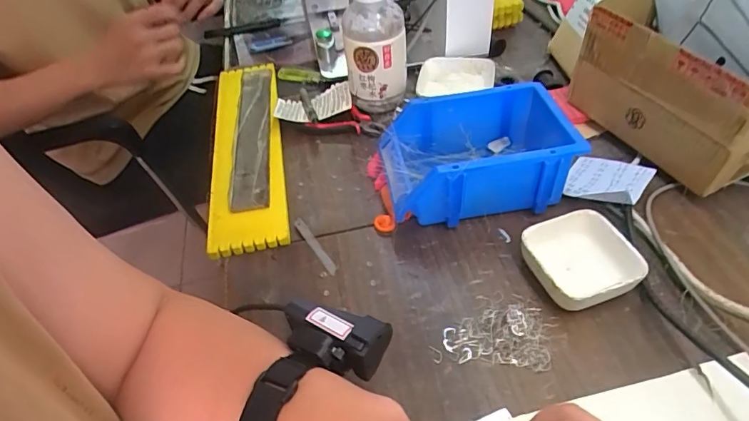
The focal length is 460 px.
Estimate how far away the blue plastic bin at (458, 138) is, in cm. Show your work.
Endpoints: (382, 169), (585, 139)
Physical span ≈ 21.4 cm
Apparent span = √((585 - 382)² + (169 - 139)²) = 205 px
Distance from the camera = focal length · physical span / apparent span = 460 · 21.4 / 205 = 48.0 cm
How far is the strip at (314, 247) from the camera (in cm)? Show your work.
Endpoints: (296, 219), (335, 273)
Physical span ≈ 6.6 cm
Apparent span = √((335 - 296)² + (273 - 219)²) = 67 px
Distance from the camera = focal length · physical span / apparent span = 460 · 6.6 / 67 = 45.3 cm
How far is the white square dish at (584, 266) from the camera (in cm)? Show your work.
Endpoints: (552, 218), (611, 299)
Physical span ≈ 9.0 cm
Apparent span = √((611 - 552)² + (299 - 218)²) = 100 px
Distance from the camera = focal length · physical span / apparent span = 460 · 9.0 / 100 = 41.4 cm
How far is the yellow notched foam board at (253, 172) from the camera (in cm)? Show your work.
Endpoints: (234, 69), (249, 252)
Physical span ≈ 22.9 cm
Apparent span = √((249 - 234)² + (252 - 69)²) = 184 px
Distance from the camera = focal length · physical span / apparent span = 460 · 22.9 / 184 = 57.2 cm
